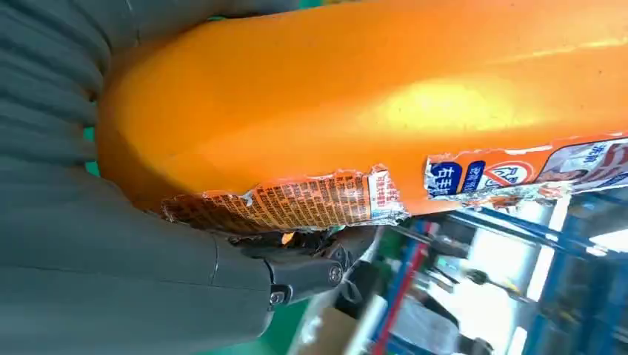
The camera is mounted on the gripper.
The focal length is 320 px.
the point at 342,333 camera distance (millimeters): 927
